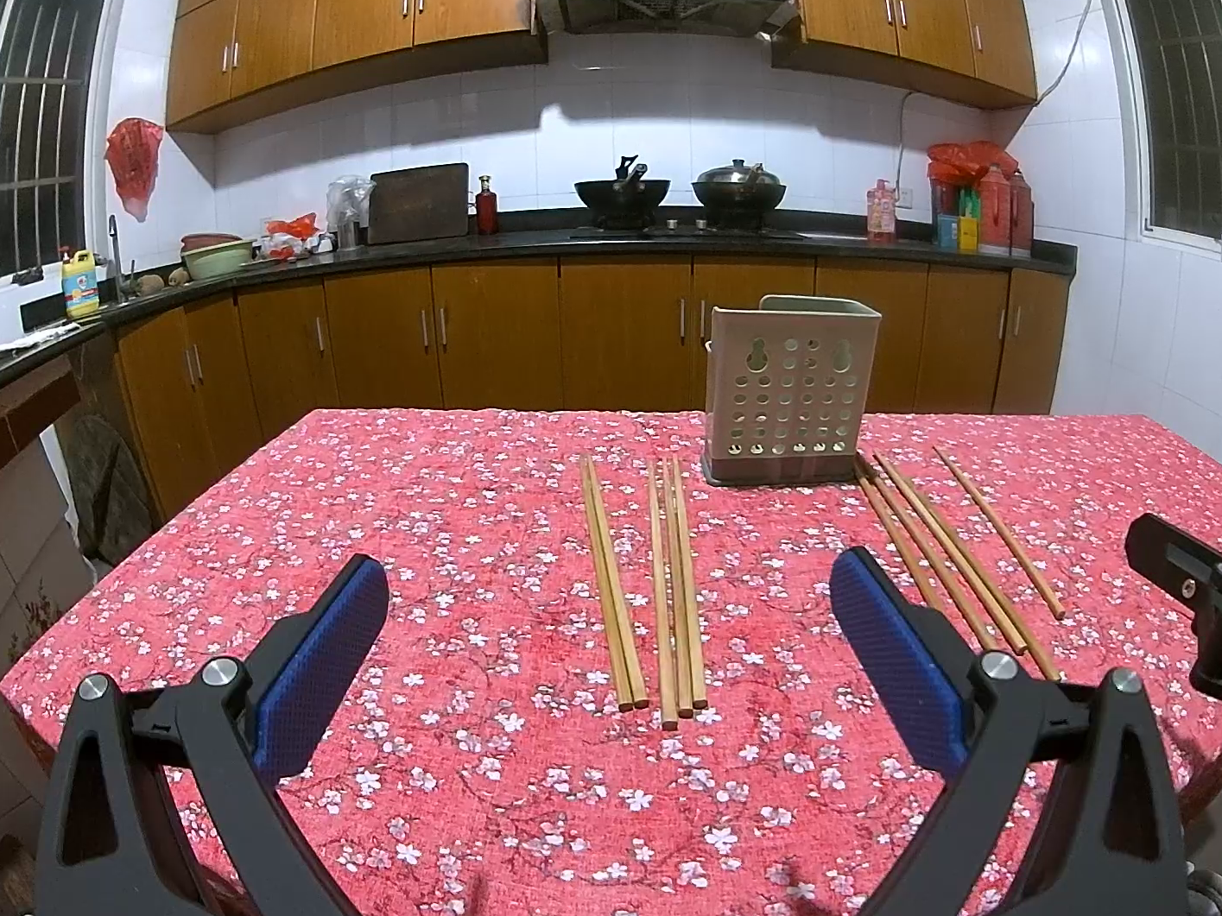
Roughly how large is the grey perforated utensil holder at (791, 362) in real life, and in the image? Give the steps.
Physical size ~ 15.6 cm
Opposite edges: (788, 484), (795, 296)
Size in the image = sqrt((795 - 788)**2 + (484 - 296)**2) = 188 px
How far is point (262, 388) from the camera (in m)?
1.578
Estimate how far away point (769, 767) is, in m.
0.180
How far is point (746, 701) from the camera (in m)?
0.217
